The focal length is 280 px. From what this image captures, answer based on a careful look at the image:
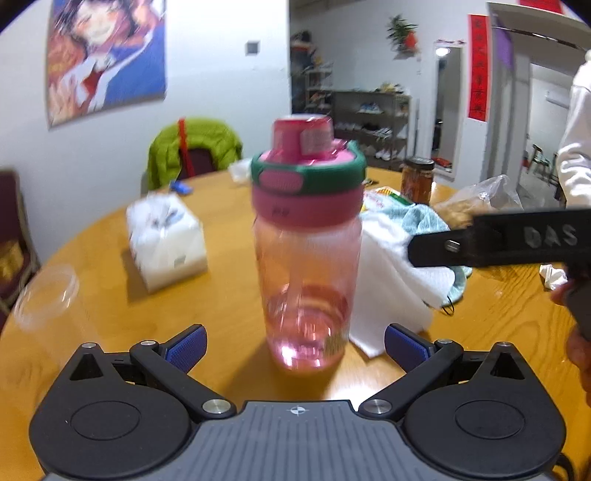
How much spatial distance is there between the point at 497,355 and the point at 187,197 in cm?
65.4

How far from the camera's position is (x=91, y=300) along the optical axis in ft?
1.003

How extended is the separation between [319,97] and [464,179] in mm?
2166

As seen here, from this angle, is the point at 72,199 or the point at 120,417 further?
the point at 72,199

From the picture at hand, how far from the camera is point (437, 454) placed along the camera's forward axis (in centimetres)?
4.1

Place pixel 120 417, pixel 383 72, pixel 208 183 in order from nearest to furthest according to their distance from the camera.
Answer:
pixel 120 417, pixel 208 183, pixel 383 72

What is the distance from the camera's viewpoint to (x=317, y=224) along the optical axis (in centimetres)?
15.0

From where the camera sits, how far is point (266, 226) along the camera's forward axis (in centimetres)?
16.3

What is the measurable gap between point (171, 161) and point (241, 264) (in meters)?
1.175

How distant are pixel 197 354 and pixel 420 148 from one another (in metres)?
3.054

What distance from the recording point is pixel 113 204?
128.9 centimetres

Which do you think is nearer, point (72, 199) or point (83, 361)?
point (83, 361)

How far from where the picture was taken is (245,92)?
57.98 inches

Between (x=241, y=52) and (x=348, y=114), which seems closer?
(x=241, y=52)

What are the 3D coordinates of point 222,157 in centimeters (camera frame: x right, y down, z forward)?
(-41.9, -57.1, 137.3)

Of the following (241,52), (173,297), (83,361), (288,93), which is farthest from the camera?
(288,93)

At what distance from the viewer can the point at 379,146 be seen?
2742 mm

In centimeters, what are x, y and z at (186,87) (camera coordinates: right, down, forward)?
(-64.9, -100.4, 124.6)

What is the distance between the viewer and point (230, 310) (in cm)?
29.4

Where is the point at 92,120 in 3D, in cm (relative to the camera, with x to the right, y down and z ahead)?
(-109.6, -75.5, 100.0)

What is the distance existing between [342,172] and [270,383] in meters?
0.175

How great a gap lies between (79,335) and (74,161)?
1.461 m

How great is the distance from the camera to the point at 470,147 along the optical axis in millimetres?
2095
